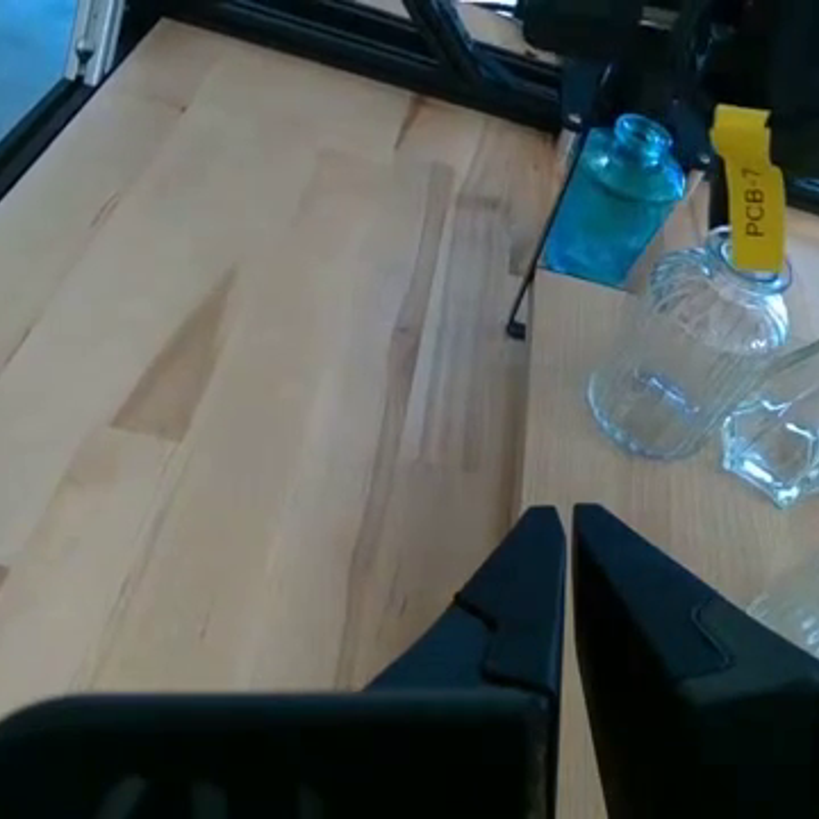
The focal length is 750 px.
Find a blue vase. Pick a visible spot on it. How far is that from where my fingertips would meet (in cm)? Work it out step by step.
Where the fingertips would meet: at (568, 538), depth ≈ 10.9 cm
Blue vase: at (626, 185), depth ≈ 41.8 cm
Ahead = object depth - fingertip depth = 41.8 - 10.9 = 30.9 cm
Right of the fingertips ≈ 6.3 cm
Down from the fingertips ≈ -14.6 cm
Straight-line distance = √(ahead² + right² + down²) = √(30.9² + 6.3² + (-14.6)²) = 34.8 cm
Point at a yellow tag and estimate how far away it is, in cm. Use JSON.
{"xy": [738, 135], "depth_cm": 22.8}
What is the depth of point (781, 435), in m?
0.357
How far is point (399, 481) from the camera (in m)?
0.344
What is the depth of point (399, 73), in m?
0.558
